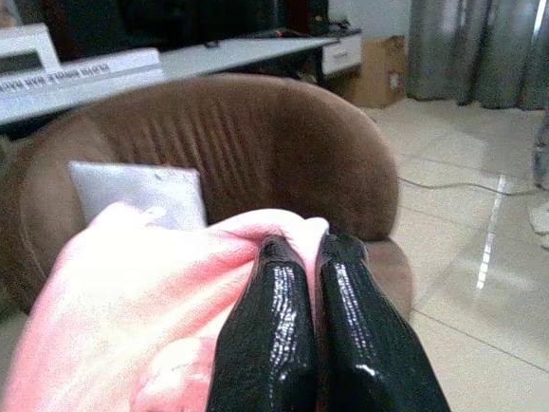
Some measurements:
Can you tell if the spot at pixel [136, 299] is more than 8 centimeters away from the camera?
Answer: Yes
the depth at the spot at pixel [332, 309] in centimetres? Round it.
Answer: 7 centimeters
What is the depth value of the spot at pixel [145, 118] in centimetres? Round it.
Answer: 89 centimeters
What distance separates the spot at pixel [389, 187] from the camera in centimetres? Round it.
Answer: 79 centimeters
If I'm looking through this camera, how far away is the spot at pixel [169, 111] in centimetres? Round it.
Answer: 91 centimeters
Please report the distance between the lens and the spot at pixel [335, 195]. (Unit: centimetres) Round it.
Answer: 84 centimeters
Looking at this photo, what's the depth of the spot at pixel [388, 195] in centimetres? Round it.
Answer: 80 centimeters
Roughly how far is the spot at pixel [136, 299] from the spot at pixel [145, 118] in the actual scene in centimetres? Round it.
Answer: 84 centimeters
